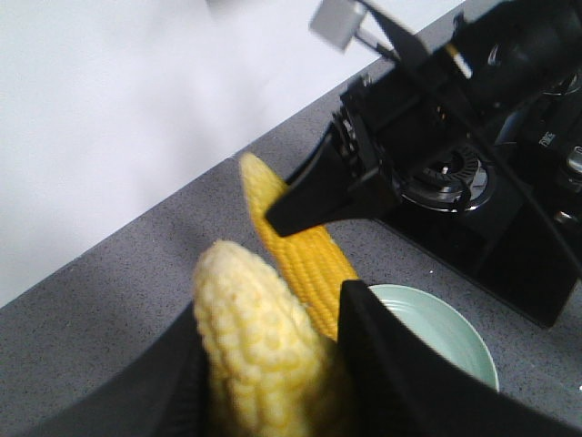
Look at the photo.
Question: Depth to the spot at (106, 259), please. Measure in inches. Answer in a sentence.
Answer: From the lens, the spot at (106, 259) is about 23.8 inches away.

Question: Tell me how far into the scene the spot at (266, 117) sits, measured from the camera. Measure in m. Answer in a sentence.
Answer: The spot at (266, 117) lies at roughly 0.773 meters from the camera.

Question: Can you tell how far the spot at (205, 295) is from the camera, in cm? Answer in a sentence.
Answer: The depth of the spot at (205, 295) is 9.1 centimeters.

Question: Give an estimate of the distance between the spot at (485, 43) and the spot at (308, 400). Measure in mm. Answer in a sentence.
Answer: Measured point to point, the spot at (485, 43) and the spot at (308, 400) are 231 millimeters apart.

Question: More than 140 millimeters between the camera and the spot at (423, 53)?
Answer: Yep

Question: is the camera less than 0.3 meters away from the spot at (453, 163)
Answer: Nope

